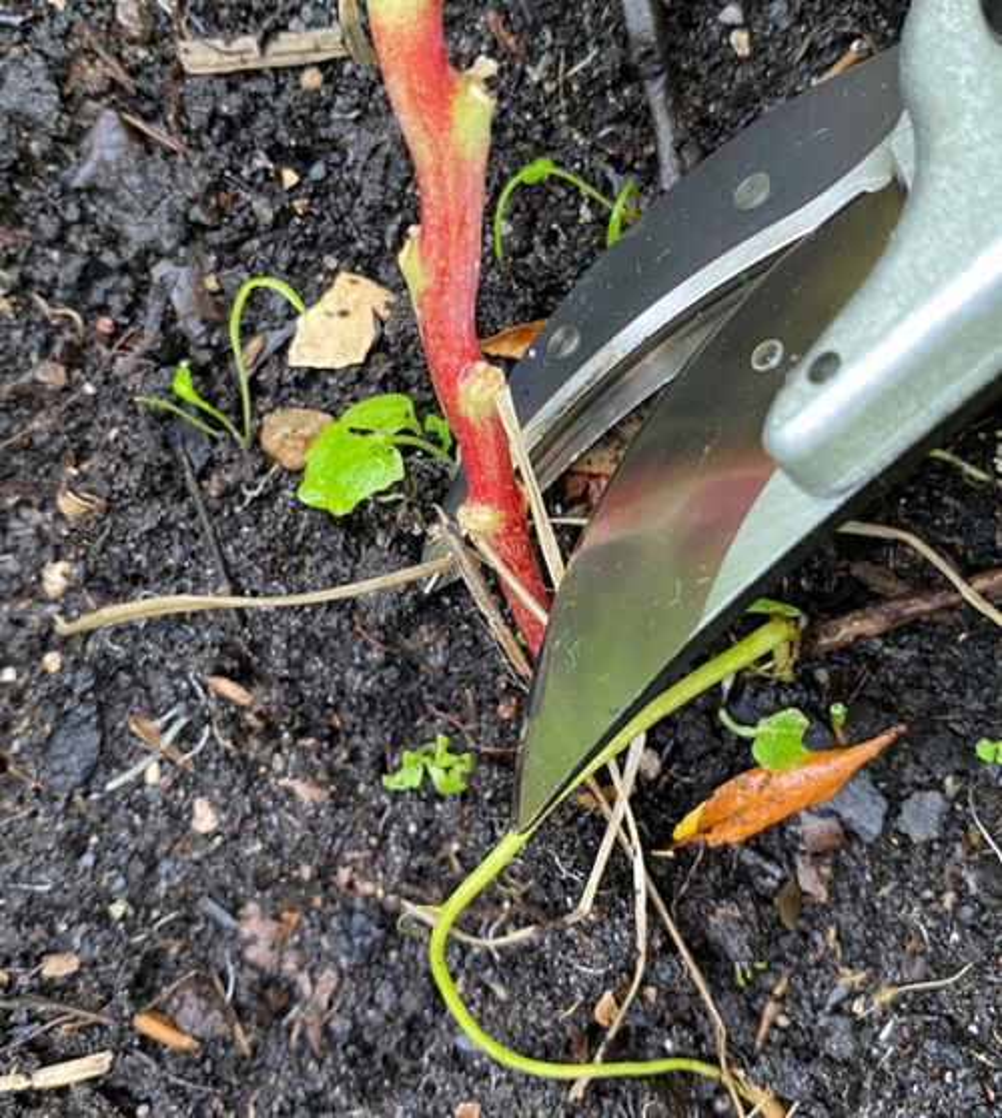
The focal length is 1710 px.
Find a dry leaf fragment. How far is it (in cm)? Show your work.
Pixel: (774, 794)
Edge pixels: (670, 846), (902, 732)
Span in the image = √((902 - 670)² + (846 - 732)²) = 258 px
Physical span ≈ 2.4 cm
Depth = focal length × physical span / span in the image = 1710 × 2.4 / 258 = 15.9 cm
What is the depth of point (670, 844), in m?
0.16
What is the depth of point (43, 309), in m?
0.17
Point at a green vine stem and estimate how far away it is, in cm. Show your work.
Pixel: (522, 838)
Edge pixels: (493, 1058), (774, 618)
Span in the image = √((774 - 493)² + (1058 - 618)²) = 522 px
Physical span ≈ 4.7 cm
Depth = focal length × physical span / span in the image = 1710 × 4.7 / 522 = 15.4 cm
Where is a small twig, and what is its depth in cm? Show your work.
Pixel: (245, 604)
Edge pixels: (57, 624), (449, 568)
Span in the image = √((449 - 57)² + (624 - 568)²) = 396 px
Physical span ≈ 3.6 cm
Depth = focal length × physical span / span in the image = 1710 × 3.6 / 396 = 15.5 cm
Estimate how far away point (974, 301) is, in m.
0.11
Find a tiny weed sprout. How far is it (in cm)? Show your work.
Pixel: (241, 371)
Edge pixels: (193, 425), (277, 279)
Span in the image = √((277 - 193)² + (425 - 279)²) = 168 px
Physical span ≈ 1.6 cm
Depth = focal length × physical span / span in the image = 1710 × 1.6 / 168 = 16.3 cm
